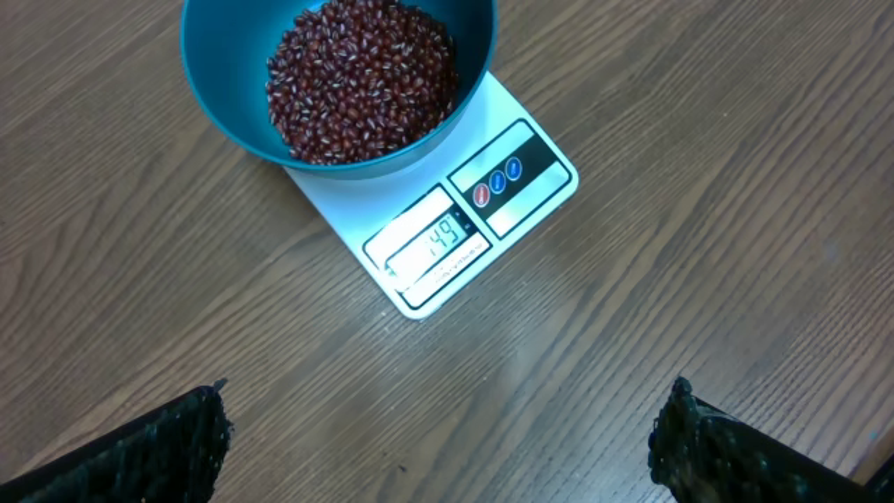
Estimate the straight-line distance from the gripper tips to the white scale at 426,222. Tell me briefly.
8.3 inches from the fingertips.
Left or right: where is the bowl at 231,28 relative to the jaws? Tell me briefly.
Left!
Report the distance the bowl at 231,28 lies ahead of the fingertips along the gripper's heading. Tell me briefly.
Roughly 8.9 inches ahead of the tips.
